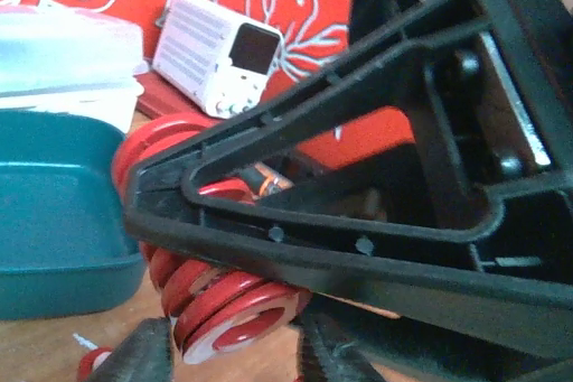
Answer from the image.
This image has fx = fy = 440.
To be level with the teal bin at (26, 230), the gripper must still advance 26.6 centimeters.
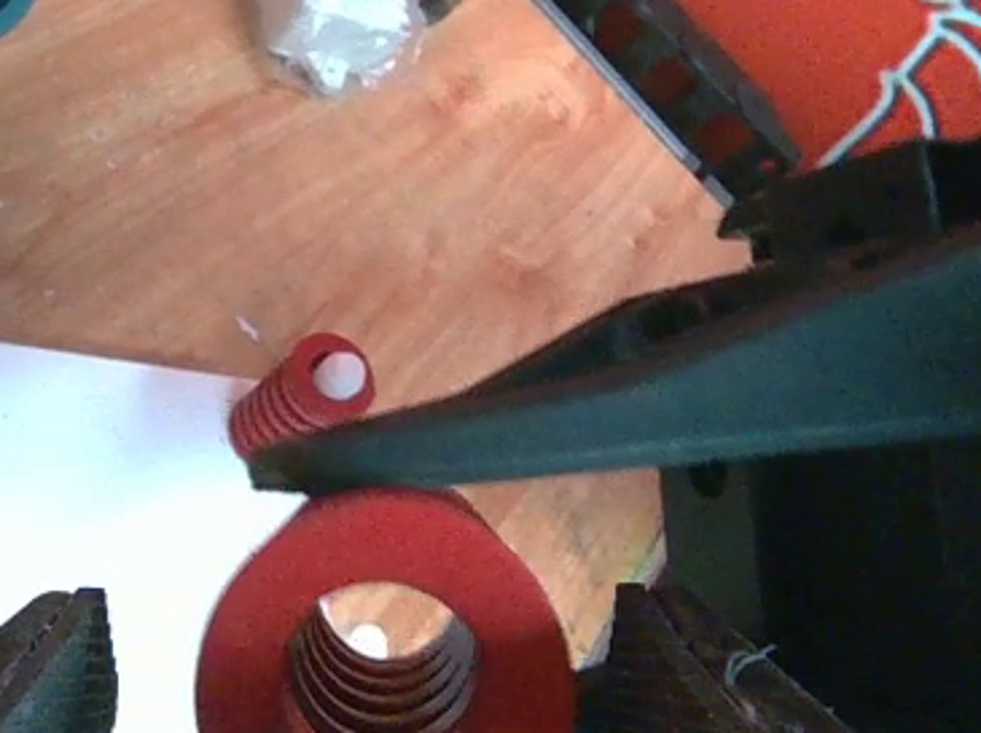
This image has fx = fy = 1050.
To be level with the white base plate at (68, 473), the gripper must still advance 19.0 centimeters.
